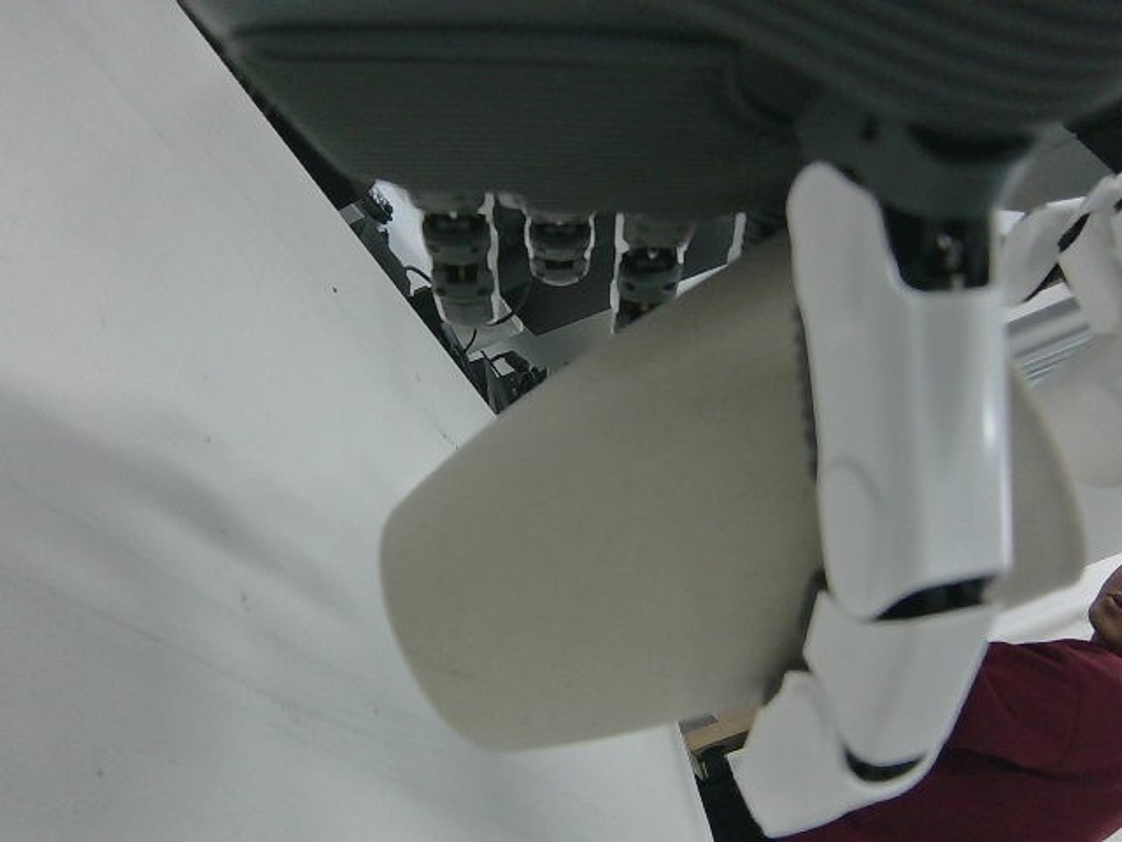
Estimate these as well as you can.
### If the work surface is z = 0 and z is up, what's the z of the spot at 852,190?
approx. 21.1 cm

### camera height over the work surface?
approx. 19.1 cm

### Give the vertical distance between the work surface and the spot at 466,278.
approx. 15.4 cm

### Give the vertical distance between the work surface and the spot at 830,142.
approx. 21.1 cm

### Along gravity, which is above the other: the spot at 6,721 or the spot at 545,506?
the spot at 545,506

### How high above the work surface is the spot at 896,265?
approx. 21.2 cm

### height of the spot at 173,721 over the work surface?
approx. 0.0 cm

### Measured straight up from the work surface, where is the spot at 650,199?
approx. 19.5 cm

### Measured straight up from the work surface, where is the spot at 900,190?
approx. 21.4 cm

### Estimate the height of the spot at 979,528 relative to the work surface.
approx. 21.1 cm

